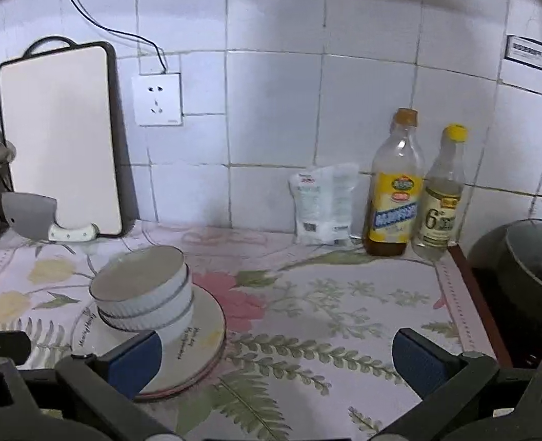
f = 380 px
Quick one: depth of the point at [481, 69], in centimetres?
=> about 53.8 centimetres
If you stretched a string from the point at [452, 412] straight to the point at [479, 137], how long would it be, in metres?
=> about 0.664 metres
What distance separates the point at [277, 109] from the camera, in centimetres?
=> about 62.1 centimetres
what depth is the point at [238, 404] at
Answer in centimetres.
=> about 41.6 centimetres
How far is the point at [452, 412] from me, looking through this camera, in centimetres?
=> about 6.1 centimetres
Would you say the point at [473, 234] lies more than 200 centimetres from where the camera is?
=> no
